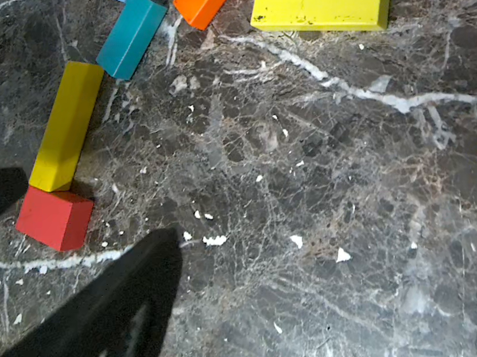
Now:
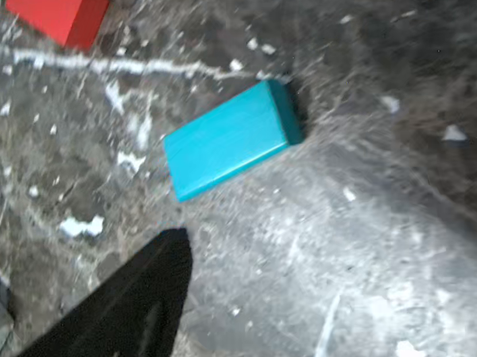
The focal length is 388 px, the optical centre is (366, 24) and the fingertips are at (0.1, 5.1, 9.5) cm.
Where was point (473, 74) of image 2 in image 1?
[348, 202]
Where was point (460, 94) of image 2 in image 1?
[342, 221]
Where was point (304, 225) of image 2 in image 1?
out of view
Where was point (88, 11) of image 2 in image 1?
[77, 215]
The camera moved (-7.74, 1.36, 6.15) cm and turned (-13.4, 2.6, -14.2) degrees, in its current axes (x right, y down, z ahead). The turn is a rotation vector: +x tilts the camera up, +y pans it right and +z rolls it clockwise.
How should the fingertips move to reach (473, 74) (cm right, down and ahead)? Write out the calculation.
Same point in image 1: (348, 202)
Lens distortion: small
Without the rotation = (348, 202) rotated by (13.4, -2.6, 14.2) degrees = (303, 92)
Shift in x = 303 - 473 = -170 px
Pixels from centre = 303 - 366 = -63 px
Depth = (focal length * move right - pixels from centre * move ahead) / shift = (388 * (-7.74) - (-63) * 6.15) / (-170) = (-3003.12 - (-387.45)) / (-170) = -2615.67 / (-170) = 15.4 cm
Right of the camera ~ 4.3 cm
Down from the camera ~ 1.8 cm
Offset = (right, down, depth) - fingertips = (4.3, 1.8, 15.4) - (0.1, 5.1, 9.5) = (4.2, -3.3, 5.9) cm
Is that point where the fingertips would close? no
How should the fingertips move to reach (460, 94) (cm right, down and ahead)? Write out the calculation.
Same point in image 1: (342, 221)
Lens distortion: small
Without the rotation = (342, 221) rotated by (13.4, -2.6, 14.2) degrees = (294, 106)
Shift in x = 294 - 460 = -166 px
Pixels from centre = 294 - 366 = -72 px
Depth = (focal length * move right - pixels from centre * move ahead) / shift = (388 * (-7.74) - (-72) * 6.15) / (-166) = (-3003.12 - (-442.8)) / (-166) = -2560.32 / (-166) = 15.4 cm
Right of the camera ~ 3.7 cm
Down from the camera ~ 2.6 cm
Offset = (right, down, depth) - fingertips = (3.7, 2.6, 15.4) - (0.1, 5.1, 9.5) = (3.6, -2.5, 5.9) cm
Is that point where the fingertips would close? no
